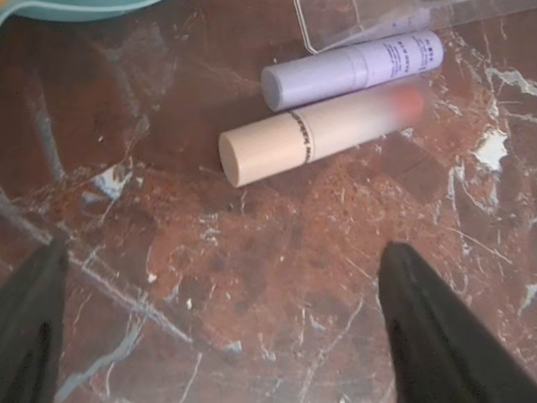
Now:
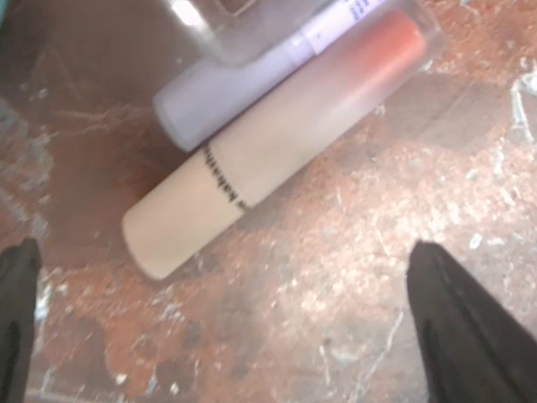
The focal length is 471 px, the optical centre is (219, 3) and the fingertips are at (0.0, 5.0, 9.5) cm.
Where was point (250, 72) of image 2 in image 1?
[331, 76]
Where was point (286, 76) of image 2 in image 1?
[349, 89]
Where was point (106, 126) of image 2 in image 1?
[216, 78]
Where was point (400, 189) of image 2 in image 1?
[379, 208]
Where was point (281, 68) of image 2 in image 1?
[348, 84]
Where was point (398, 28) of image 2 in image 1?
[413, 92]
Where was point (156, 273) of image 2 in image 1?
[240, 179]
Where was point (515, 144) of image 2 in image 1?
[445, 208]
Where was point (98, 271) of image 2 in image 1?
[170, 178]
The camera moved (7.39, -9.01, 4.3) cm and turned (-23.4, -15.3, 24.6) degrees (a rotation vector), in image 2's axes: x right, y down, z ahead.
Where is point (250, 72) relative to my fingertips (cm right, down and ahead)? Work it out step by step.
In image 1: (331, 76)
Lens distortion: small
Without the rotation = (331, 76) rotated by (23.4, 15.3, -24.6) degrees = (462, -211)
Shift in y = -211 - 72 = -283 px
Pixels from centre = -211 - 3 = -214 px
Depth = (focal length * move down - pixels from centre * move ahead) / shift = (471 * (-9.01) - (-214) * 4.3) / (-283) = (-4243.71 - (-920.2)) / (-283) = -3323.51 / (-283) = 11.7 cm
Right of the camera = (x - centre x) * depth / focal length = (250 - 219) * 11.7 / 471 = 0.8 cm
Down from the camera = (y - centre y) * depth / focal length = (72 - 3) * 11.7 / 471 = 1.7 cm
From the fingertips = (right, down, depth) - fingertips = (0.8, 1.7, 11.7) - (0.0, 5.0, 9.5) = (0.8, -3.3, 2.2) cm
Between the fingers? no
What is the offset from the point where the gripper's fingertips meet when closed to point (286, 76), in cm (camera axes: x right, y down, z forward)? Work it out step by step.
In image 1: (349, 89)
Lens distortion: small
Without the rotation = (349, 89) rotated by (23.4, 15.3, -24.6) degrees = (489, -207)
Shift in y = -207 - 76 = -283 px
Pixels from centre = -207 - 3 = -210 px
Depth = (focal length * move down - pixels from centre * move ahead) / shift = (471 * (-9.01) - (-210) * 4.3) / (-283) = (-4243.71 - (-903)) / (-283) = -3340.71 / (-283) = 11.8 cm
Right of the camera = (x - centre x) * depth / focal length = (286 - 219) * 11.8 / 471 = 1.7 cm
Down from the camera = (y - centre y) * depth / focal length = (76 - 3) * 11.8 / 471 = 1.8 cm
From the fingertips = (right, down, depth) - fingertips = (1.7, 1.8, 11.8) - (0.0, 5.0, 9.5) = (1.7, -3.2, 2.3) cm
Between the fingers? no
